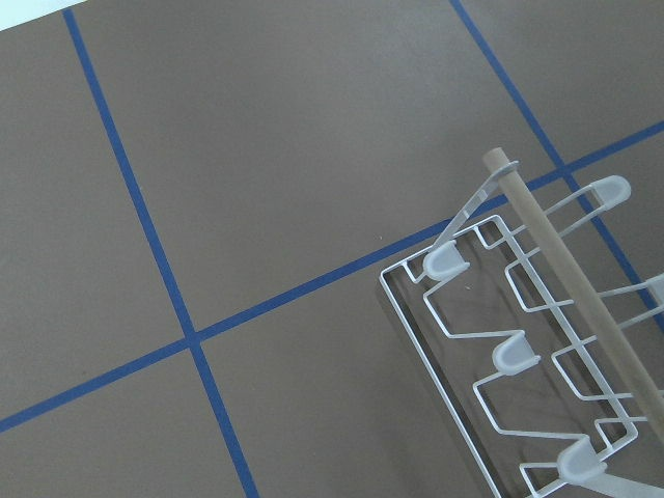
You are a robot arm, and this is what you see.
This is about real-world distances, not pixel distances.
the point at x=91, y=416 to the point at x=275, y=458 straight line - 0.165 metres
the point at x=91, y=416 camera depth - 0.422 metres
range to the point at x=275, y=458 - 0.415 metres
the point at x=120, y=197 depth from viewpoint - 0.475 metres
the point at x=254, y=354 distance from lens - 0.438 metres
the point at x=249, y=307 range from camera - 0.449 metres
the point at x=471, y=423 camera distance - 0.424 metres
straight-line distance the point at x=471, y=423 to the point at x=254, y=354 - 0.202 metres
